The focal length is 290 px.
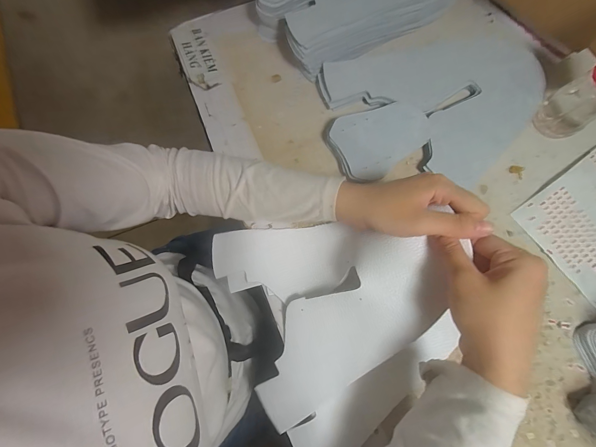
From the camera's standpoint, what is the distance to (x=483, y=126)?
375 millimetres

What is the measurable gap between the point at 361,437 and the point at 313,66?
1.423 feet

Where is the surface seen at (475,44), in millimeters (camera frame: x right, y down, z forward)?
(253, -255, 410)

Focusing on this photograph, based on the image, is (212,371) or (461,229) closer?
(461,229)

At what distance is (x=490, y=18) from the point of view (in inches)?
16.99

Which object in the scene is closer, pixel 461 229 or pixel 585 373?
pixel 461 229

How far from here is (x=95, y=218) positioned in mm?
254

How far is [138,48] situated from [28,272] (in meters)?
1.788

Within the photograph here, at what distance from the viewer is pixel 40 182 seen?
19.9cm

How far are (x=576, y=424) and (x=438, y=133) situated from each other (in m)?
0.347

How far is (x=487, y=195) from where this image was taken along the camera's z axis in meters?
0.359

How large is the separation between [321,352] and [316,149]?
24.3 centimetres

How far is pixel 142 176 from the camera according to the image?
272 mm

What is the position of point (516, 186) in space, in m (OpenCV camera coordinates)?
(0.278, -0.048, 0.365)

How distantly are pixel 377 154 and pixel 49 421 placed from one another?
13.79 inches

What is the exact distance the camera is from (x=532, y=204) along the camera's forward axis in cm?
35.2

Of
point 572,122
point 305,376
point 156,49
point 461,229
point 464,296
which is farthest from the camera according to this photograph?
point 156,49

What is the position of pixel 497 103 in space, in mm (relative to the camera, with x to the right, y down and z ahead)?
(262, -158, 379)

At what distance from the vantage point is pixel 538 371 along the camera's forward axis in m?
0.311

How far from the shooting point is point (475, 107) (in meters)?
0.377

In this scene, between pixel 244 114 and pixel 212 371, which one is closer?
pixel 212 371

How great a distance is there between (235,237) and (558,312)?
0.382m

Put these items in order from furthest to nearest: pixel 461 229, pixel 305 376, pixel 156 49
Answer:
pixel 156 49 → pixel 305 376 → pixel 461 229
